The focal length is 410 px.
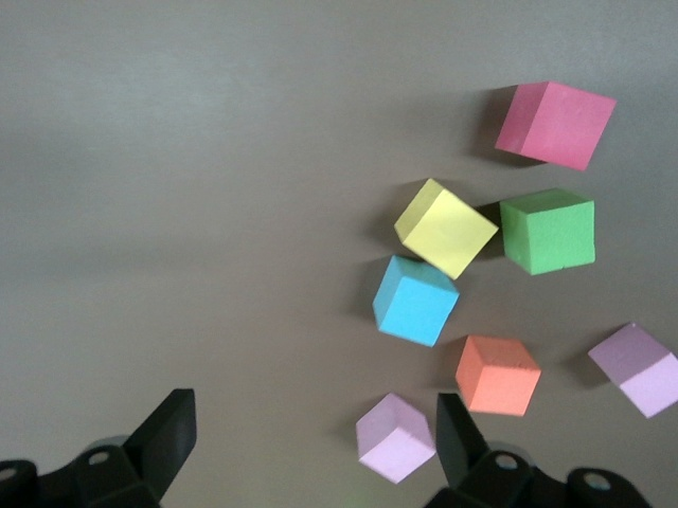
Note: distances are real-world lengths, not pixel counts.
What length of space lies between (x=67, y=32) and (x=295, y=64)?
199 mm

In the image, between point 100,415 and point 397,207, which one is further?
point 100,415

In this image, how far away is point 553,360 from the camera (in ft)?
1.608

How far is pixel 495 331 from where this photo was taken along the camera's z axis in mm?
474

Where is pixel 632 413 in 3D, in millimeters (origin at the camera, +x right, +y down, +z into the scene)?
(372, 199, 521)

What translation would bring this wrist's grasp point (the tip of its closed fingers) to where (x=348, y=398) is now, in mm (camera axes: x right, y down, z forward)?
(17, 110, 339)

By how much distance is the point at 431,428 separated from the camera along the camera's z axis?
1.715 feet

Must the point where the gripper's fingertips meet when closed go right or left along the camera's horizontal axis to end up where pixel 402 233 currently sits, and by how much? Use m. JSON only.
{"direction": "right", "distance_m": 0.066}

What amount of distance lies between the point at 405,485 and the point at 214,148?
19.44 inches

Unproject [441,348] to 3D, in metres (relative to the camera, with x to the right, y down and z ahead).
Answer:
(0.116, 0.106, 0.481)

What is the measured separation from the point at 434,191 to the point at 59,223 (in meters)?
0.377

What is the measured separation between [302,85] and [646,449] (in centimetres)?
62.8

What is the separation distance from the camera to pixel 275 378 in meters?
0.490

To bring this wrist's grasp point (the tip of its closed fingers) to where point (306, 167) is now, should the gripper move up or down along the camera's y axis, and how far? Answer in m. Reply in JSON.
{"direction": "up", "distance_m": 0.151}

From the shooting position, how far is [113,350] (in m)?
0.473

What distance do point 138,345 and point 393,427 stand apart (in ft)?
1.001

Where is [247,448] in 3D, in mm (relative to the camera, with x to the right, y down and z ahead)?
(-123, 246, 529)

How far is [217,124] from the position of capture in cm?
38.6

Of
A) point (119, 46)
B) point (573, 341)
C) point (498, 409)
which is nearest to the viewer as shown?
point (119, 46)

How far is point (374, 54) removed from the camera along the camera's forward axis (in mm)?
367

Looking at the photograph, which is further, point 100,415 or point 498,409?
point 100,415

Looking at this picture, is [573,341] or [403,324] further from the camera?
[573,341]

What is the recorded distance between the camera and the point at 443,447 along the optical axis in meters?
0.140

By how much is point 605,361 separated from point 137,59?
0.574 metres

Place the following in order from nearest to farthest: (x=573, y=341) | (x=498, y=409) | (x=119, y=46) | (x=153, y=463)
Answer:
(x=153, y=463)
(x=119, y=46)
(x=498, y=409)
(x=573, y=341)

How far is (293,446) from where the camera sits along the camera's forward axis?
0.529 meters

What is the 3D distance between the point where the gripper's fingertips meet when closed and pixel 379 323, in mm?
244
